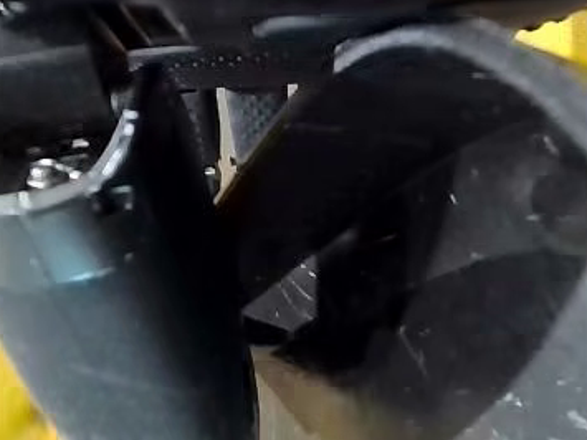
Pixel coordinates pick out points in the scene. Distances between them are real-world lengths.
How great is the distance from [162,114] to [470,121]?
0.144 feet

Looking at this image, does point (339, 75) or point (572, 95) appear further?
point (339, 75)

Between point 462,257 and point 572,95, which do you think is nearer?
point 572,95

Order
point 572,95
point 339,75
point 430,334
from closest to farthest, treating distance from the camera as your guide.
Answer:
point 572,95
point 339,75
point 430,334

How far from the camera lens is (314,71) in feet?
0.224

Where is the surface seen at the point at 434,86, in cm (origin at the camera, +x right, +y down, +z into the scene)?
(1.9, -1.8, 6.7)

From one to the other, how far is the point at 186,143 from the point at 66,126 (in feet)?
0.051

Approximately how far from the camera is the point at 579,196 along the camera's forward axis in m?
0.076

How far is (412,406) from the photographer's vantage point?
95 mm

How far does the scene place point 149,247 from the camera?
0.060 m

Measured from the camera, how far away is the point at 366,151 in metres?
0.078

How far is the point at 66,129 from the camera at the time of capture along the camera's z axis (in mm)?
59

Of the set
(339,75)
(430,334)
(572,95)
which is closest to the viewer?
(572,95)

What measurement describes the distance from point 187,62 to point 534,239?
59mm

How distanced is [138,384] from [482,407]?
0.197ft

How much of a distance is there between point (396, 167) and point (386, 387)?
43mm

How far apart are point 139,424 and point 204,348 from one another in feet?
0.050

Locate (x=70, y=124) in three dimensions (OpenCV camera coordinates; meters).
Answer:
(-0.027, -0.012, 0.059)

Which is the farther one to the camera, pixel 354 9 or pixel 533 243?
pixel 533 243

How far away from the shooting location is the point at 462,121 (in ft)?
0.244

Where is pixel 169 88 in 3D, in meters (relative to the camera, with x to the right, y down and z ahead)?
(-0.016, -0.017, 0.064)

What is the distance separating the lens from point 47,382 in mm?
67

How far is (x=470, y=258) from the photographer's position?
0.085 m
